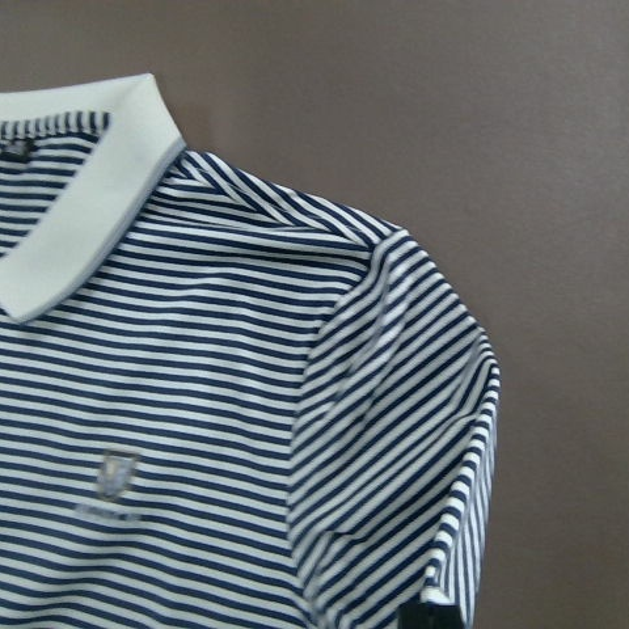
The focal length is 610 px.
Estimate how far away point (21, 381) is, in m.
0.282
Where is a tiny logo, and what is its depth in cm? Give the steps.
Position in the image: (118, 464)
Opposite edges: (108, 499), (122, 452)
Size in the image = √((122 − 108)² + (499 − 452)²) = 49 px
True size ≈ 2.0 cm
Depth = focal length × true size / size in the image = 610 × 2.0 / 49 = 24.9 cm
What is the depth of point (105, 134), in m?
0.293
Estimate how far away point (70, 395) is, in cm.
27.8
